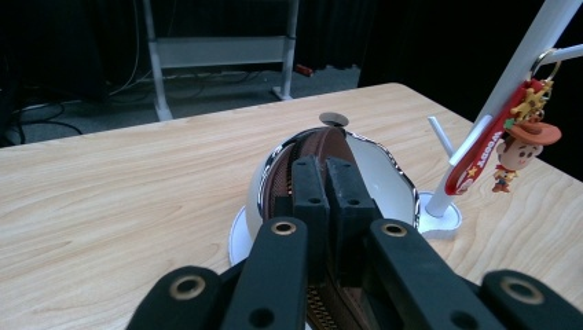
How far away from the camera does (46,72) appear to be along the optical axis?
143.9cm

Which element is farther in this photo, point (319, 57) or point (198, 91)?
point (319, 57)

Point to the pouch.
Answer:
(316, 140)

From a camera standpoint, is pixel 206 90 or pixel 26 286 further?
pixel 206 90

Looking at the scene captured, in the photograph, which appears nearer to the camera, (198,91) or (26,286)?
(26,286)

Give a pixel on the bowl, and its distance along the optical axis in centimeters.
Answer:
[387,180], 25.7 centimeters

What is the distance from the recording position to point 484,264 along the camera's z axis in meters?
0.301

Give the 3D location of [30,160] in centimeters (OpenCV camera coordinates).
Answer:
(-29.9, -0.6, 34.0)

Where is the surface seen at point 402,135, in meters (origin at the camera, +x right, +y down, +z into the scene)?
(0.179, -0.049, 0.484)

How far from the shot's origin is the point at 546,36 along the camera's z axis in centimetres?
20.8

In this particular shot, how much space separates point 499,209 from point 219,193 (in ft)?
1.127

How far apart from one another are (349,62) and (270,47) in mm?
1007

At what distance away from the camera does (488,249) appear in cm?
31.6

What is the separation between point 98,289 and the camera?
23.6cm

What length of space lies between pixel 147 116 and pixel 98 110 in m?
0.268

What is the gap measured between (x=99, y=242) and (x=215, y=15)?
1604 millimetres

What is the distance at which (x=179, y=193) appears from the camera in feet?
1.075

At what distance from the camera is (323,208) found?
79 mm

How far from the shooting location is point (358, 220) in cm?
7.8
